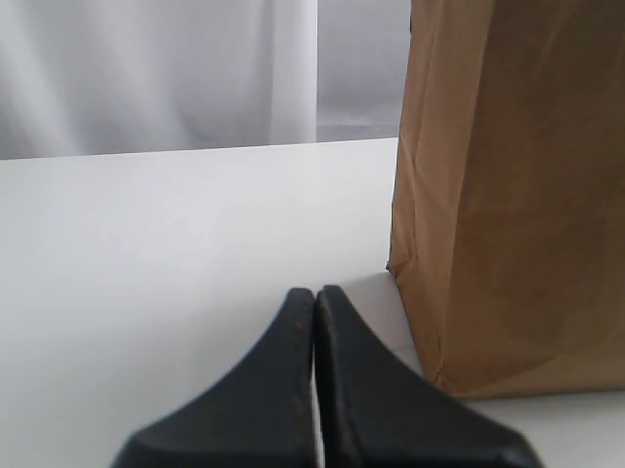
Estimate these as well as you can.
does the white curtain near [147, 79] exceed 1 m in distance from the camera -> nope
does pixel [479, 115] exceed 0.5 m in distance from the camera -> nope
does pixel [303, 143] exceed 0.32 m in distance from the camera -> yep
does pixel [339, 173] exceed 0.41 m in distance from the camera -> yep
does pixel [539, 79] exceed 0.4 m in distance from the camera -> nope
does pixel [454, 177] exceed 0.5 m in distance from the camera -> nope
